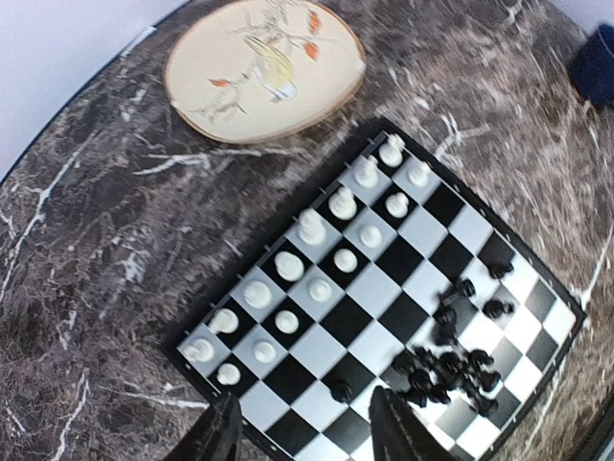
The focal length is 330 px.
Which one is more in the foreground, the point at column 181, row 188 or the point at column 397, row 410? Answer: the point at column 397, row 410
Compute the depth of the point at column 503, row 331 in camera coordinates. Answer: 23.1 centimeters
If you measured straight from the point at column 517, row 151 to the point at column 557, row 143 with a ruler, what would you get? Answer: 6.8 centimeters
What's the camera's distance to the point at column 300, row 188? Answer: 28.6 centimeters
i need the depth for the point at column 557, row 143 Answer: 28.3 centimeters
Along the viewing direction, how far away is the point at column 517, row 151? Answer: 28.3 centimeters
The point at column 554, row 250 — depth? Answer: 25.9 centimeters
So how far is the point at column 300, row 188 from the point at column 397, row 410? Answer: 22.7 centimeters
